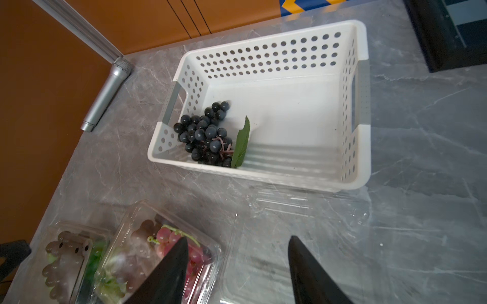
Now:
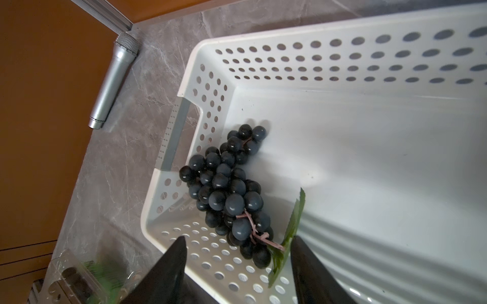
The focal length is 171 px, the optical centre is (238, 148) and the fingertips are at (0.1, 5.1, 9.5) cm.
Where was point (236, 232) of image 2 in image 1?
[212, 146]
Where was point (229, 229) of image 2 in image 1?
[205, 155]
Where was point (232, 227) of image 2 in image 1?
[210, 145]
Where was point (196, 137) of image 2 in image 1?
[184, 109]
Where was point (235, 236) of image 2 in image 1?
[211, 149]
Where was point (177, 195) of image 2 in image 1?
[171, 144]
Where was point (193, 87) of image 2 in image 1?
[183, 77]
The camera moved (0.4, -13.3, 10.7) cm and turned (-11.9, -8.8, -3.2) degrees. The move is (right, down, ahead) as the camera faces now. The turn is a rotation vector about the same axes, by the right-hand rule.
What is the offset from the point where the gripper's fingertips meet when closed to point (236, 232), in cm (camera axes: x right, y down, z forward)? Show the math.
Match in image 1: (212, 146)
Lens distortion: small
Without the rotation = (212, 146) rotated by (11.9, 8.8, 3.2) degrees = (239, 109)
Shift in y = 109 - 232 = -123 px
Pixels from centre = 109 - 148 = -39 px
Depth = (focal length * move down - pixels from centre * move ahead) / shift = (171 * (-13.3) - (-39) * 10.7) / (-123) = (-2274.3 - (-417.3)) / (-123) = -1857 / (-123) = 15.1 cm
Right of the camera ≈ -0.2 cm
Down from the camera ≈ 6.9 cm
From the fingertips = (right, down, depth) - fingertips = (-0.2, 6.9, 15.1) - (0.1, 5.1, 9.5) = (-0.3, 1.8, 5.6) cm
Between the fingers? no
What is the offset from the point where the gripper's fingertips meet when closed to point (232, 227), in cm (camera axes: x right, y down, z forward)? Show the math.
Match in image 1: (210, 145)
Lens distortion: small
Without the rotation = (210, 145) rotated by (11.9, 8.8, 3.2) degrees = (237, 108)
Shift in y = 108 - 227 = -119 px
Pixels from centre = 108 - 148 = -40 px
Depth = (focal length * move down - pixels from centre * move ahead) / shift = (171 * (-13.3) - (-40) * 10.7) / (-119) = (-2274.3 - (-428)) / (-119) = -1846.3 / (-119) = 15.5 cm
Right of the camera ≈ -0.5 cm
Down from the camera ≈ 6.7 cm
From the fingertips = (right, down, depth) - fingertips = (-0.5, 6.7, 15.5) - (0.1, 5.1, 9.5) = (-0.6, 1.6, 6.0) cm
Between the fingers? no
